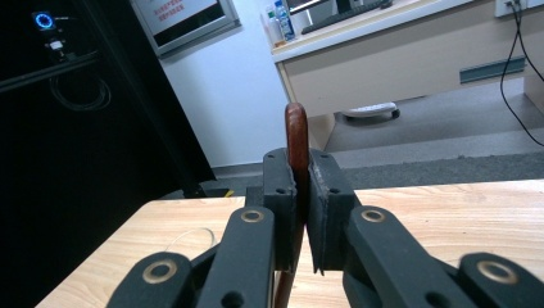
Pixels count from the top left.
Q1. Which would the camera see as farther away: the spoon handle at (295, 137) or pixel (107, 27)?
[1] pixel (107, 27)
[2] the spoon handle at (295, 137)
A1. [1]

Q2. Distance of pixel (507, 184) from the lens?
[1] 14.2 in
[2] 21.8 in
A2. [1]

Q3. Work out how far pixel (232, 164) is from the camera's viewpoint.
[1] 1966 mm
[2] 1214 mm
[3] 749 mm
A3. [1]

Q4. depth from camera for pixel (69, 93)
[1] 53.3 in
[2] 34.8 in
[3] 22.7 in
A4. [1]

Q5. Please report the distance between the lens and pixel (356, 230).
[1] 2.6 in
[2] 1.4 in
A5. [1]

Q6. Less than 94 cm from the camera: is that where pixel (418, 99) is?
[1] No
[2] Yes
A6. [1]

